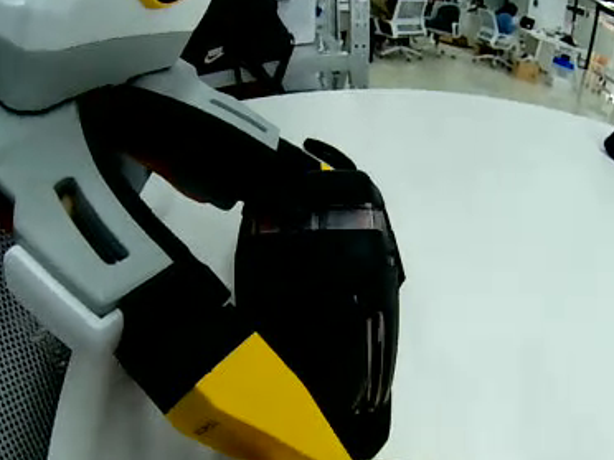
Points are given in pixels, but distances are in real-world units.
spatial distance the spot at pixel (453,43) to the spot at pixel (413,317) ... 449.9 cm.
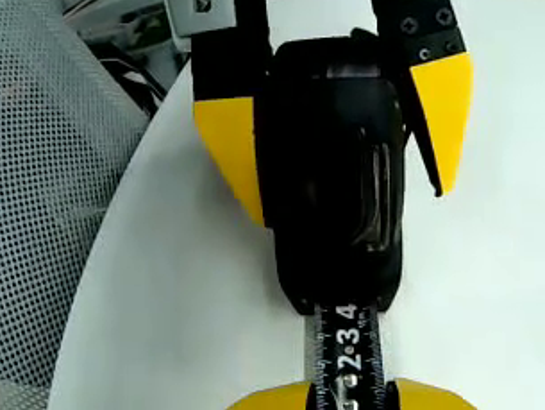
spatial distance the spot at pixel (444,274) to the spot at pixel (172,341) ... 12.0 cm.
